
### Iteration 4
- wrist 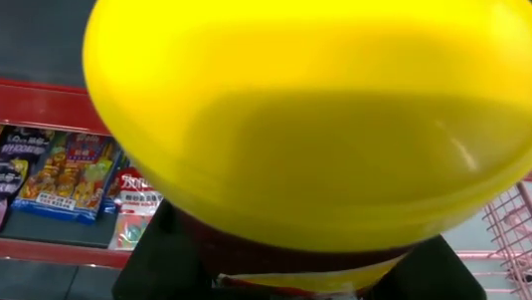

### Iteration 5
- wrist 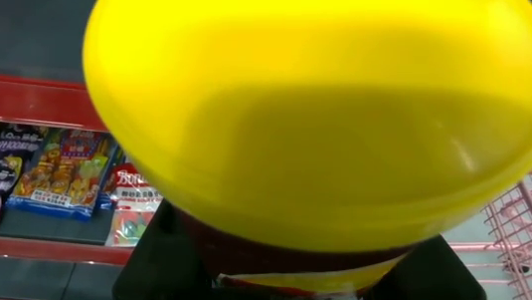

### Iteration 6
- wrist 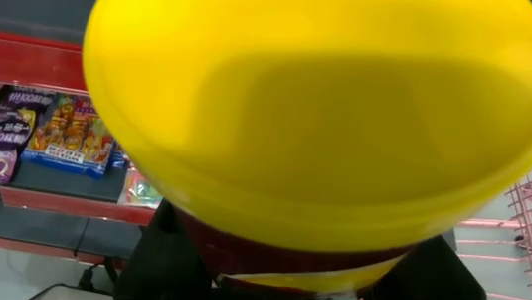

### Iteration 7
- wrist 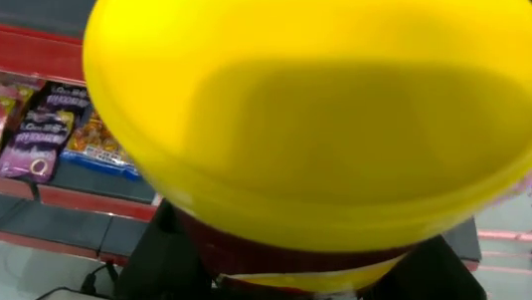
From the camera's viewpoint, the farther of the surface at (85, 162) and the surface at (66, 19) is the surface at (85, 162).
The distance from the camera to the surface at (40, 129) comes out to 0.651 m.
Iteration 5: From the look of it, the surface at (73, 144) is 0.664 m from the camera.
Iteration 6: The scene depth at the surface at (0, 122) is 0.633 m.
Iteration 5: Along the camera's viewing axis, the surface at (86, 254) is 0.594 m out.
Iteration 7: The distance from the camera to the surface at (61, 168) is 0.624 m.
